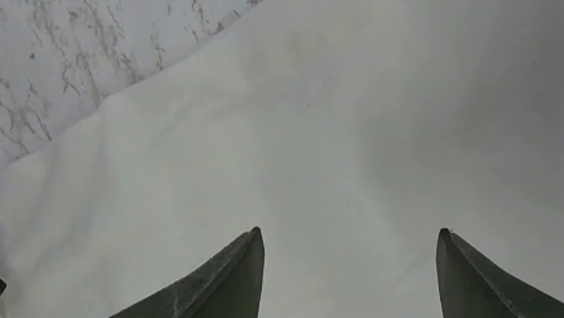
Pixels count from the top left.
Q: Looking at the image, how far left or right of the fingertips is the white cloth at pixel [470, 74]?
A: The off-center distance of the white cloth at pixel [470, 74] from the gripper centerline is 4.1 cm right.
Q: From this vantage point, how far off is the white cloth at pixel [470, 74]?
A: From the viewpoint of this photo, the white cloth at pixel [470, 74] is 16.9 cm away.
